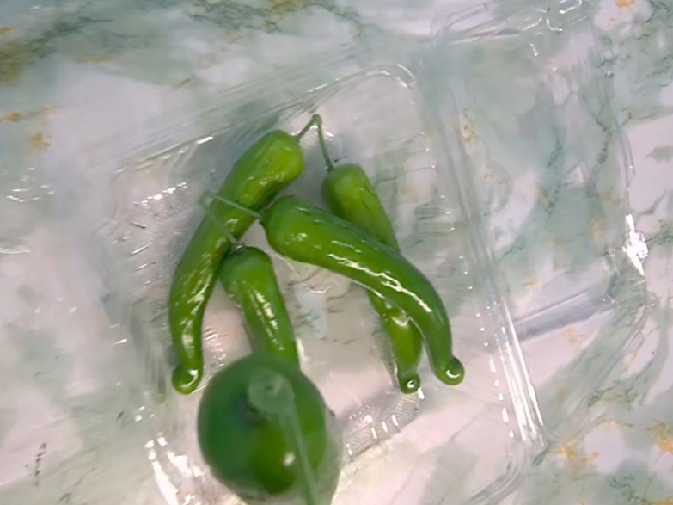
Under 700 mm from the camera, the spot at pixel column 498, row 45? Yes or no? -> yes
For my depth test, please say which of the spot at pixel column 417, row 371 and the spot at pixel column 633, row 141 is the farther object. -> the spot at pixel column 633, row 141
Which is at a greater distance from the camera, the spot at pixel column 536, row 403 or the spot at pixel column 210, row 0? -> the spot at pixel column 536, row 403
